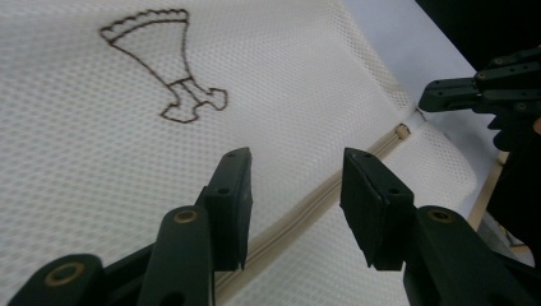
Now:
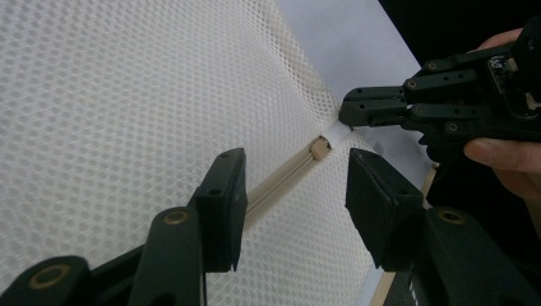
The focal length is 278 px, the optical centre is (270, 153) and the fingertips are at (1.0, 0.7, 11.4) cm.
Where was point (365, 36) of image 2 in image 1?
[426, 49]
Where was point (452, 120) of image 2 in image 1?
[520, 101]
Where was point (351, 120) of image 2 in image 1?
[430, 106]
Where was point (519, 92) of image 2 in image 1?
out of view
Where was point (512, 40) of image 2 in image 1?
out of view
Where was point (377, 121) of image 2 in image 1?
[452, 105]
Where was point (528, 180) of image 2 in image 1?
out of view
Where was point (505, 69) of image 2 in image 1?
out of view
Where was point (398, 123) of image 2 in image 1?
[471, 106]
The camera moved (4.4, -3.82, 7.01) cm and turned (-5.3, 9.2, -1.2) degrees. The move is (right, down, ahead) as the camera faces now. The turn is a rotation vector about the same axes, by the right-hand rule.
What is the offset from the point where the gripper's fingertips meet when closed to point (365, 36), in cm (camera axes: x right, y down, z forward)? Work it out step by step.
In image 1: (426, 49)
Lens distortion: small, but the point shifts too little to triangulate reliably
Depth ≈ 27.4 cm
Right of the camera = (x − centre x) × depth / focal length = (365 − 270) × 27.4 / 278 = 9.4 cm
Down from the camera = (y − centre y) × depth / focal length = (36 − 153) × 27.4 / 278 = -11.5 cm
Offset = (right, down, depth) − fingertips = (9.4, -11.5, 27.4) − (1.0, 0.7, 11.4) = (8.4, -12.2, 16.0) cm
Between the fingers? no
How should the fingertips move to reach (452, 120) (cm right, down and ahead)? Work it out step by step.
In image 1: (520, 101)
Lens distortion: small
Without the rotation = (520, 101) rotated by (5.3, -9.2, 1.2) degrees = (454, 86)
Disparity in y = 86 − 120 = -34 px
Pixels from centre = 86 − 153 = -67 px
Depth = (focal length × move down − pixels from centre × move ahead) / disparity = (278 × (-3.82) − (-67) × 7.01) / (-34) = (-1061.96 − (-469.67)) / (-34) = -592.29 / (-34) = 17.4 cm
Right of the camera = (x − centre x) × depth / focal length = (452 − 270) × 17.4 / 278 = 11.4 cm
Down from the camera = (y − centre y) × depth / focal length = (120 − 153) × 17.4 / 278 = -2.1 cm
Offset = (right, down, depth) − fingertips = (11.4, -2.1, 17.4) − (1.0, 0.7, 11.4) = (10.4, -2.8, 6.0) cm
Between the fingers? no
